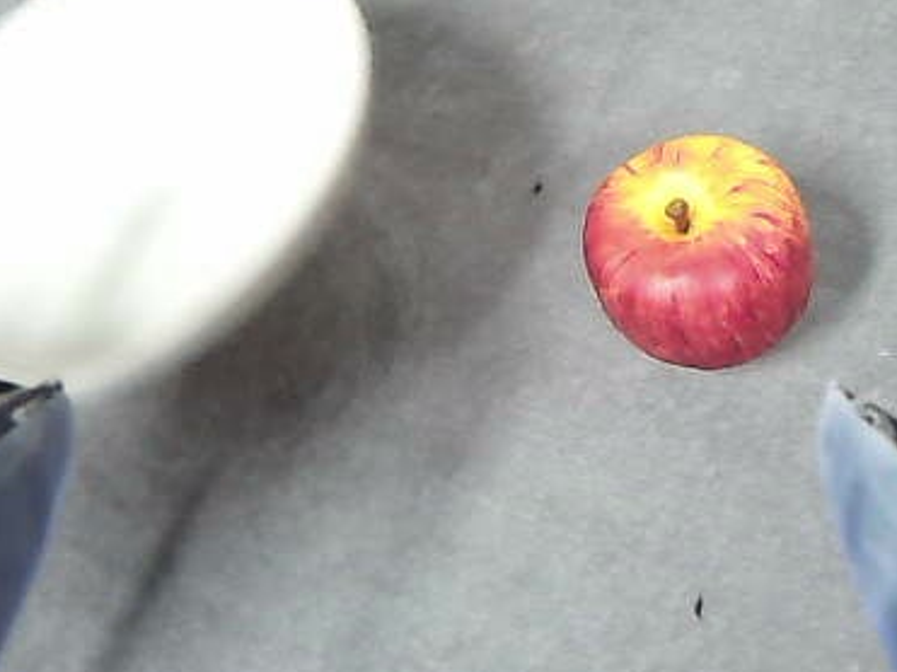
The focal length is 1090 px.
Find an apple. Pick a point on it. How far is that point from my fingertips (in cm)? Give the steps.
Where the fingertips would meet: pixel (470, 412), depth: about 13.4 cm
Apple: pixel (697, 242), depth: about 32.5 cm
Forward = object depth - fingertip depth = 32.5 - 13.4 = 19.1 cm
Right of the fingertips: about 6.8 cm
Down from the fingertips: about -1.4 cm
Total distance = sqrt(forward^2 + right^2 + down^2) = sqrt(19.1^2 + 6.8^2 + (-1.4)^2) = 20.3 cm
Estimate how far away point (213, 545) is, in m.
0.39
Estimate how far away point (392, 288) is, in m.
0.42
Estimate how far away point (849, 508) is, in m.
0.13
